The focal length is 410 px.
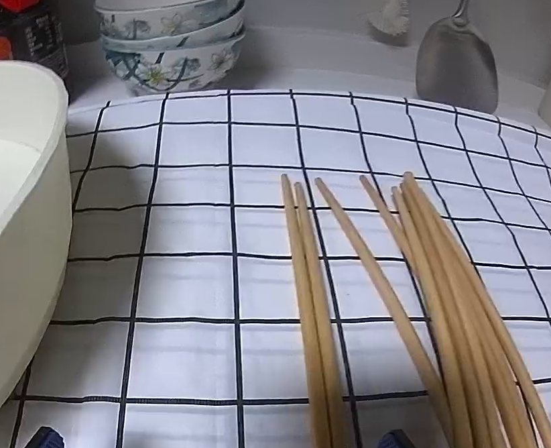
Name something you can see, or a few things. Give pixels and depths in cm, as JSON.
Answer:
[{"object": "loose chopsticks", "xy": [442, 313], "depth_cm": 18.7}, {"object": "checked cloth", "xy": [194, 299], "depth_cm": 18.5}, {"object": "white tub", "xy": [6, 299], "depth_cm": 10.9}, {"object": "spatula", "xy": [456, 59], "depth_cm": 33.1}]

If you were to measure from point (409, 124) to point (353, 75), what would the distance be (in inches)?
5.36

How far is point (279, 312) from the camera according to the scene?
0.187m

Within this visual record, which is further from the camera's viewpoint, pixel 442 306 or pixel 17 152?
pixel 17 152

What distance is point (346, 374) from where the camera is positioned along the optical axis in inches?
6.57

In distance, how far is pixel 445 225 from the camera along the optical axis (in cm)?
24.3

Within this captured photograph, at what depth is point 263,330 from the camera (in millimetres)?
178

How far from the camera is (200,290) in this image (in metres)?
0.189

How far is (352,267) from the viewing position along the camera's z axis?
0.212 m

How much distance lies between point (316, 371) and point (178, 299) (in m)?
0.071

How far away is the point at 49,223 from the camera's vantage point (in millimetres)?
136

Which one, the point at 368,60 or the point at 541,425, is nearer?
the point at 541,425

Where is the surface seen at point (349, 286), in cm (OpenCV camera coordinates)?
(3.7, 3.0, 20.3)

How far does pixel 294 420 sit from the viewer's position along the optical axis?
14.9 cm

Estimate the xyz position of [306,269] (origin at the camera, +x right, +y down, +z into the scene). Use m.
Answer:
(0.016, 0.022, 0.206)

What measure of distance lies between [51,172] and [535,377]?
0.242 m

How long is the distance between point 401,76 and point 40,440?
18.00 inches

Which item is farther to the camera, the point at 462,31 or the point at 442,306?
the point at 462,31
